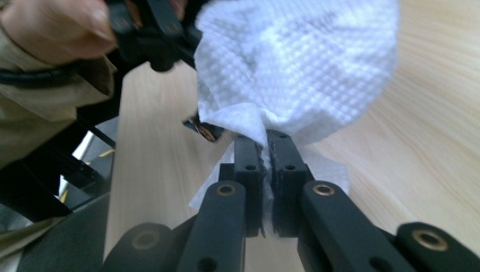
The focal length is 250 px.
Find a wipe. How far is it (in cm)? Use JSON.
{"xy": [296, 58], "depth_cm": 10.6}
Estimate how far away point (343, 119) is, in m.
0.11
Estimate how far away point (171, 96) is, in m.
0.37
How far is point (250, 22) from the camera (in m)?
0.14
